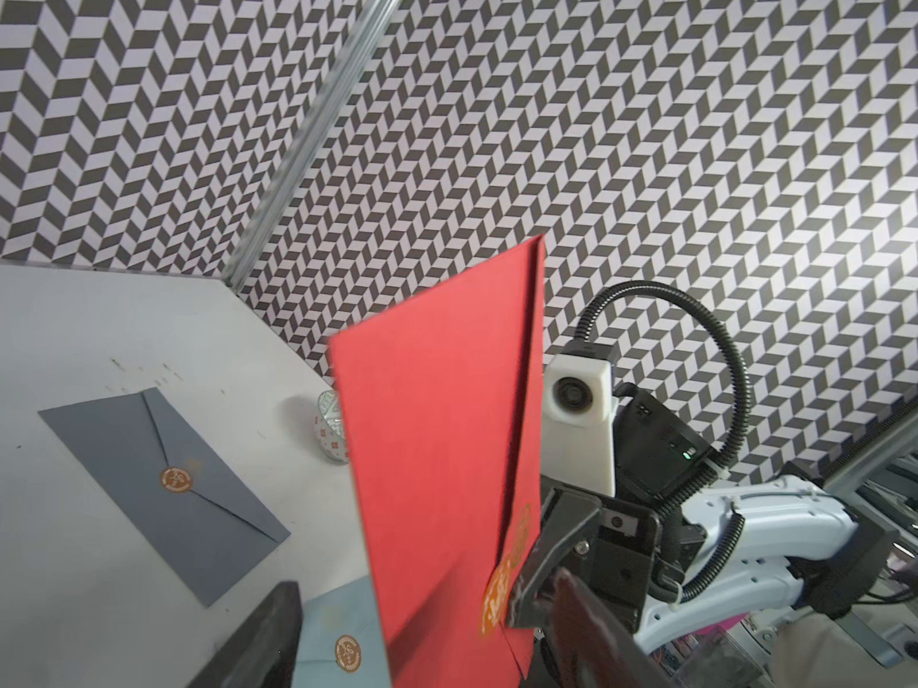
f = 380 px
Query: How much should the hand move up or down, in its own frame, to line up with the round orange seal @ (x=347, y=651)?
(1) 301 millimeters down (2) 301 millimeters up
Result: 1
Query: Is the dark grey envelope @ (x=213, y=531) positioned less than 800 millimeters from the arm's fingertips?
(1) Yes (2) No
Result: 1
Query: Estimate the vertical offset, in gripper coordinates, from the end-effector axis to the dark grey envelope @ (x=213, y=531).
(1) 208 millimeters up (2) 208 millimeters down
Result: 2
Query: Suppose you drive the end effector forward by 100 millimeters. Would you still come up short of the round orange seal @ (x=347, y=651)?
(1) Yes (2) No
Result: 1
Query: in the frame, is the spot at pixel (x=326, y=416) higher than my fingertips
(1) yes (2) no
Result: 1
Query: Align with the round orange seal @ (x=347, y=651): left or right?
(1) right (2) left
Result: 2
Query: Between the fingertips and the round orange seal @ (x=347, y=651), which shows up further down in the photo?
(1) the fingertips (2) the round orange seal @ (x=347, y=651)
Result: 2
